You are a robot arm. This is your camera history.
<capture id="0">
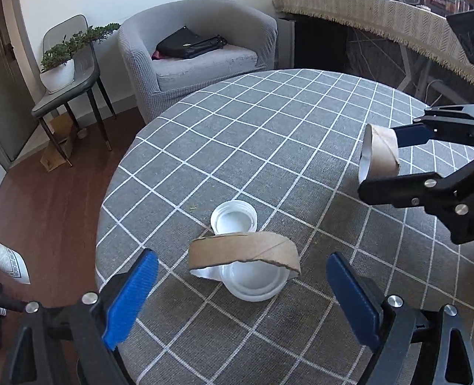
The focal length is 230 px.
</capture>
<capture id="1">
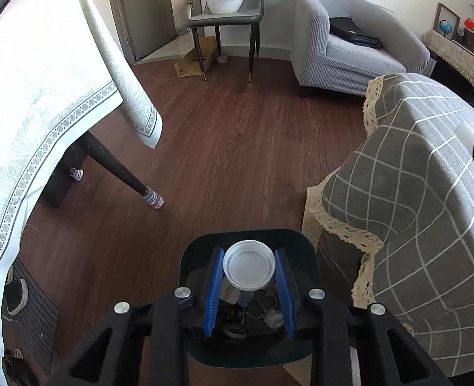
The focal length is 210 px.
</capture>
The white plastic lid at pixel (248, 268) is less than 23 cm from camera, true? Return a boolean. true
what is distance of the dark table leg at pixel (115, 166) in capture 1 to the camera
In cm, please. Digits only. 48.1
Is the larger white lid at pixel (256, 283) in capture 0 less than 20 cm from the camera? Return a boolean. true
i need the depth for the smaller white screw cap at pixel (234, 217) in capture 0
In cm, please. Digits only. 16.1
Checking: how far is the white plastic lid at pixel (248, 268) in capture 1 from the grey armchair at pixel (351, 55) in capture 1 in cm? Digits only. 103.6
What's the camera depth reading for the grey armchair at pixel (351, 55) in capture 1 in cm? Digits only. 69.5
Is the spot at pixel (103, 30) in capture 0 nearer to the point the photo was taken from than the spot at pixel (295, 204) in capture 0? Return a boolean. false
